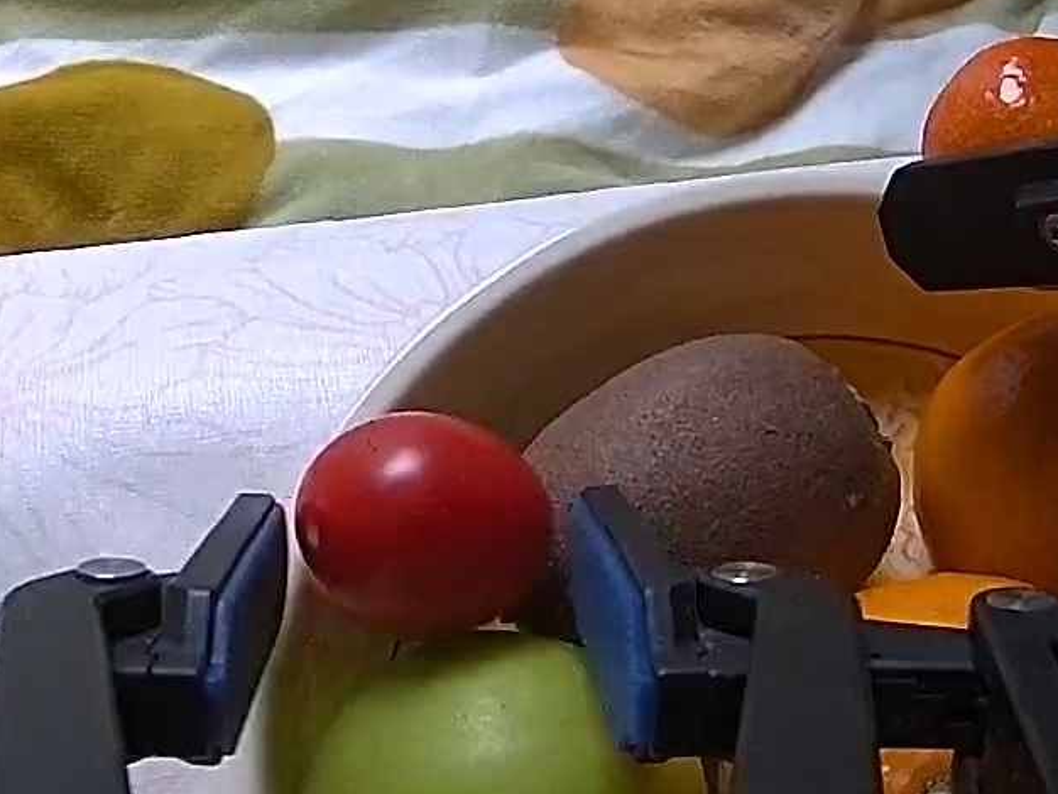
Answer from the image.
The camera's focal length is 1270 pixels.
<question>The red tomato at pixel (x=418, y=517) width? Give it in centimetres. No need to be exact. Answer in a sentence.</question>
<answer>The width of the red tomato at pixel (x=418, y=517) is 3 centimeters.</answer>
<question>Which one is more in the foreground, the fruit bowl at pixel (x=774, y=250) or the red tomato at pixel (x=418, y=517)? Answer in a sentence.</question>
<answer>Comparing the fruit bowl at pixel (x=774, y=250) with the red tomato at pixel (x=418, y=517), the nearer to the camera is the red tomato.</answer>
